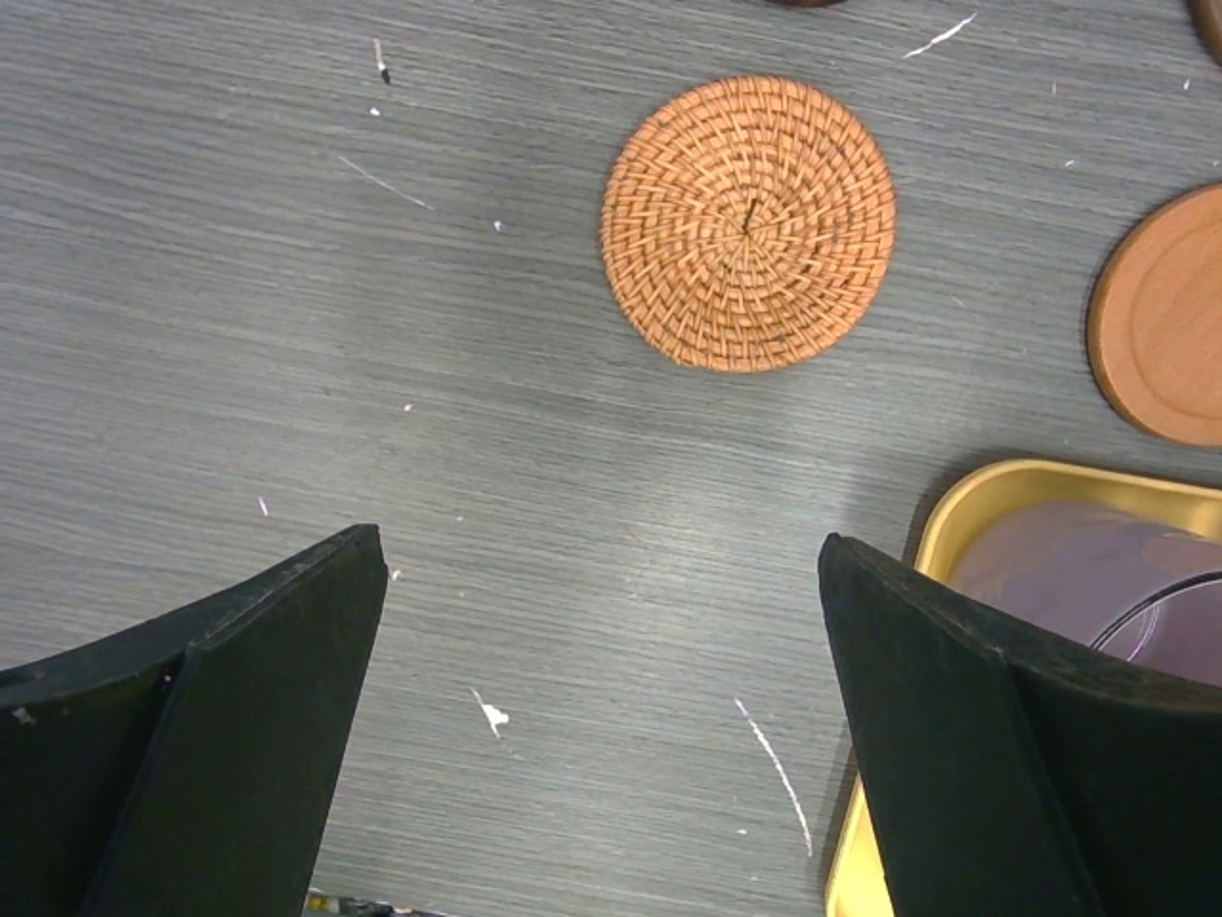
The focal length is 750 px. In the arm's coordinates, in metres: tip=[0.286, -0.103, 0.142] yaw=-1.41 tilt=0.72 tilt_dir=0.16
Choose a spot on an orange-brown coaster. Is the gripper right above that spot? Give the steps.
Orange-brown coaster: at (749, 205)
Spot straight below the gripper: (604, 451)
Gap right in the image ≈ 0.048 m
Gap up in the image ≈ 0.085 m
Image right, in the arm's axes = (cos(yaw), sin(yaw)) = (cos(-1.41), sin(-1.41)) = (0.160, -0.987)
Image up, in the arm's axes = (-sin(yaw), cos(yaw)) = (0.987, 0.160)
Move = gap right * image right + gap up * image up = 0.048 * (0.160, -0.987) + 0.085 * (0.987, 0.160) = (0.092, -0.034) m
New position = tip + move = (0.286, -0.103) + (0.092, -0.034) = (0.378, -0.137) m
Length of the move = sqrt(0.092^2 + (-0.034)^2) = 0.098 m
Lined up (within 0.02 m)? 0.098 >= 0.02, so no
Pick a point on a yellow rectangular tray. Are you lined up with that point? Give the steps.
Yellow rectangular tray: at (999, 488)
Spot straight below the gripper: (604, 451)
Gap right in the image ≈ 0.140 m
Gap up in the image ≈ -0.010 m
Image right, in the arm's axes = (cos(yaw), sin(yaw)) = (cos(-1.41), sin(-1.41)) = (0.160, -0.987)
Image up, in the arm's axes = (-sin(yaw), cos(yaw)) = (0.987, 0.160)
Move = gap right * image right + gap up * image up = 0.140 * (0.160, -0.987) + (-0.010) * (0.987, 0.160) = (0.013, -0.140) m
New position = tip + move = (0.286, -0.103) + (0.013, -0.140) = (0.299, -0.243) m
Length of the move = sqrt(0.013^2 + (-0.140)^2) = 0.141 m
Lined up (within 0.02 m)? 0.141 >= 0.02, so no
